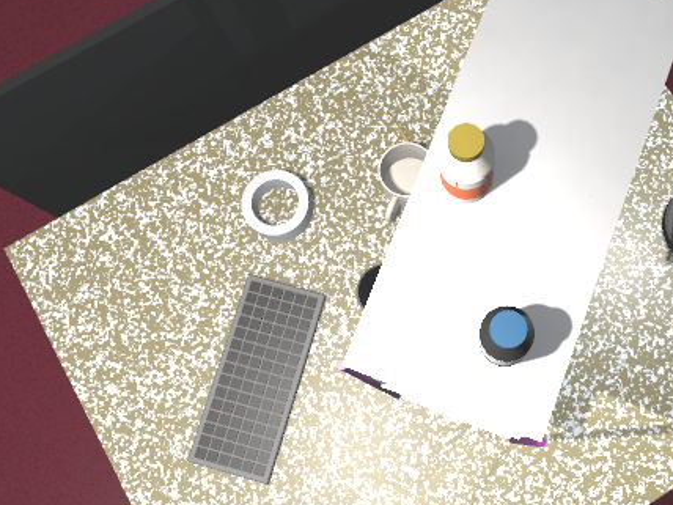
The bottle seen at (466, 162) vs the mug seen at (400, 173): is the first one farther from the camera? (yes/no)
no

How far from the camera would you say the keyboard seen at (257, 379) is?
approx. 1.50 metres

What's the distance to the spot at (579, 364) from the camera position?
approx. 1.45 metres

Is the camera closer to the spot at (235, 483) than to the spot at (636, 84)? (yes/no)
no

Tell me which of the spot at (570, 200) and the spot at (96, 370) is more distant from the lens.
the spot at (96, 370)

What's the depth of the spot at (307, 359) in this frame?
approx. 1.51 metres

